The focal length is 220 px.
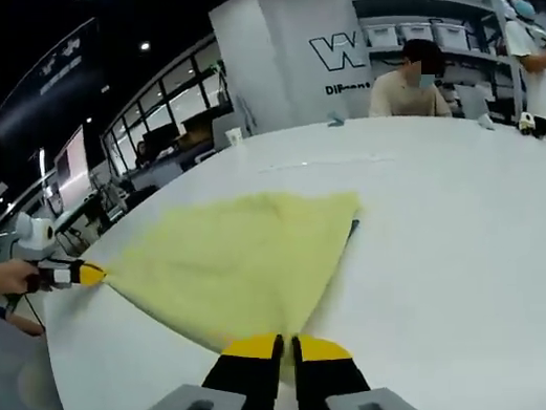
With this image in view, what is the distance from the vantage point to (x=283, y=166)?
491 mm

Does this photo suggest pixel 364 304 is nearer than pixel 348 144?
Yes

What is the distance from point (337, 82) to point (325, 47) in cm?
47.3

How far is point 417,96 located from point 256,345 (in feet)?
4.28

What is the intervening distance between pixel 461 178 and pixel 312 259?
27.4cm

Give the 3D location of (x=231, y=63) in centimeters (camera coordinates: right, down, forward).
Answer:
(-53.2, -181.5, 237.0)

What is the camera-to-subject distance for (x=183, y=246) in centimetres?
28.6

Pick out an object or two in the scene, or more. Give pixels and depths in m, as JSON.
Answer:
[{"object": "garment", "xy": [237, 265], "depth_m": 0.209}]

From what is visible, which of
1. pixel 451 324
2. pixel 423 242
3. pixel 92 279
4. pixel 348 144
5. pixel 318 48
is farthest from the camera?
pixel 318 48

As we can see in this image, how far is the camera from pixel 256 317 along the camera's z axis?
14.4 centimetres

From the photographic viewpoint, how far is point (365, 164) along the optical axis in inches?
14.85

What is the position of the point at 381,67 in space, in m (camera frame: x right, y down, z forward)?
(1.162, -1.567, 1.895)

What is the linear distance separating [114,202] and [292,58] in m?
4.17

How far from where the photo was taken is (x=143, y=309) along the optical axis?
199 mm

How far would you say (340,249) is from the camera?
7.46 inches

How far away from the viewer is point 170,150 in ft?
7.52

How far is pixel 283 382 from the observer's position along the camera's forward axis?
99mm

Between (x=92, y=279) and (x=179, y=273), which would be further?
(x=92, y=279)
